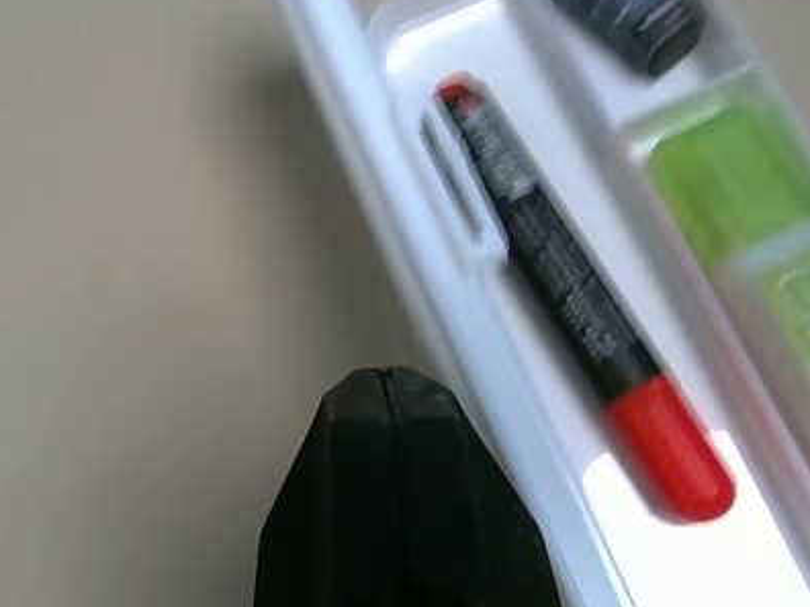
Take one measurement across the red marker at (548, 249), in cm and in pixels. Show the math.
Actual span ≈ 12.8 cm
Endpoints: (447, 83), (712, 517)
Span in the image = sqrt((712 - 447)^2 + (517 - 83)^2) = 509 px
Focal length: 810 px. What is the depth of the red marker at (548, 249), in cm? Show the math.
Depth = focal length * actual span / span in the image = 810 * 12.8 / 509 = 20.4 cm
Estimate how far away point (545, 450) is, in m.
0.194
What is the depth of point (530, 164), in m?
0.203
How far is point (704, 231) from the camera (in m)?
0.204
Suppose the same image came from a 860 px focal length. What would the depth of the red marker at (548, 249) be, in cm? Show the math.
Depth = focal length * actual span / span in the image = 860 * 12.8 / 509 = 21.6 cm
